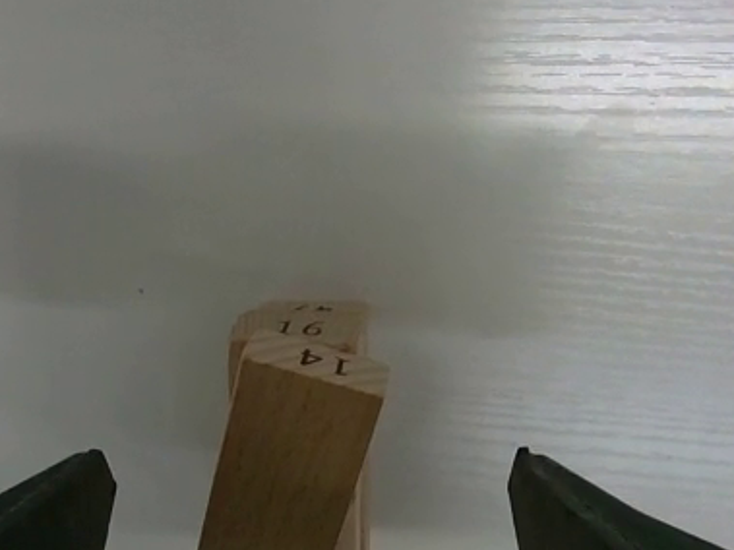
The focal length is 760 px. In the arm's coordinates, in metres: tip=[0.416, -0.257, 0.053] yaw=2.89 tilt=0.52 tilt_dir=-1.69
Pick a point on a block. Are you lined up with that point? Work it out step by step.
Block: at (305, 409)
Where the gripper would land: (306, 467)
Gap right in the picture ≈ 0.002 m
Gap up in the picture ≈ 0.020 m
Picture right, in the arm's axes = (cos(yaw), sin(yaw)) = (cos(2.89), sin(2.89)) = (-0.969, 0.249)
Picture up, in the arm's axes = (-sin(yaw), cos(yaw)) = (-0.249, -0.969)
Move = gap right × picture right + gap up × picture up = 0.002 × (-0.969, 0.249) + 0.020 × (-0.249, -0.969) = (-0.007, -0.019) m
Goal = tip + move = (0.416, -0.257) + (-0.007, -0.019) = (0.409, -0.276) m
Length of the move = √((-0.007)² + (-0.019)²) = 0.02025 m
Lined up (within 0.02 m)? 0.02025 ≥ 0.02, so no
